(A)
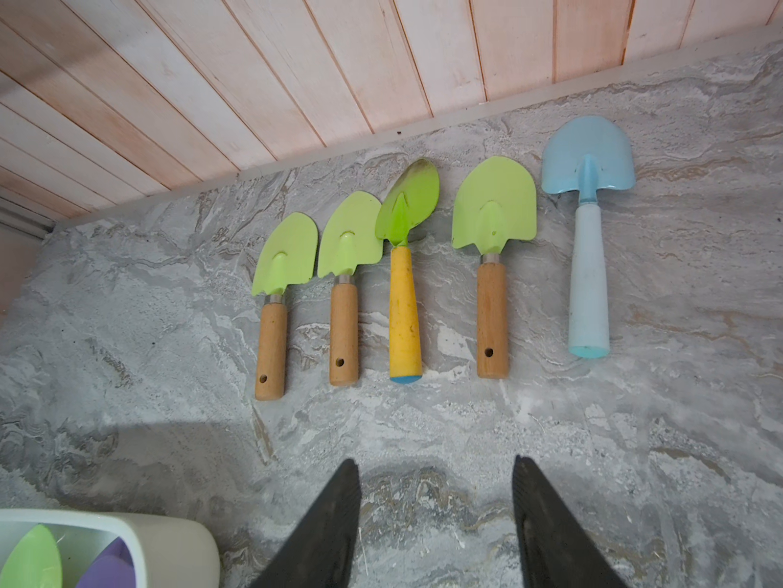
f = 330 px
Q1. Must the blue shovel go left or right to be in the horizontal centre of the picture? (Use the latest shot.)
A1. left

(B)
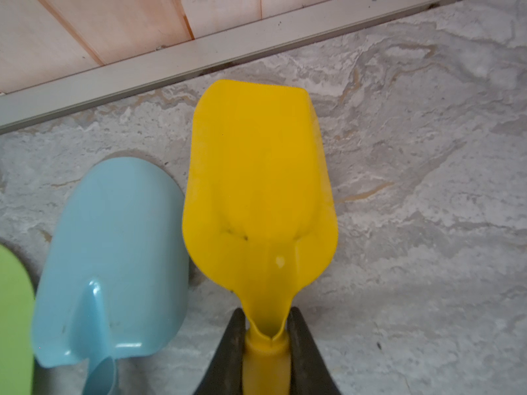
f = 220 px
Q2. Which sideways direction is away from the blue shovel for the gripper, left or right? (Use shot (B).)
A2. right

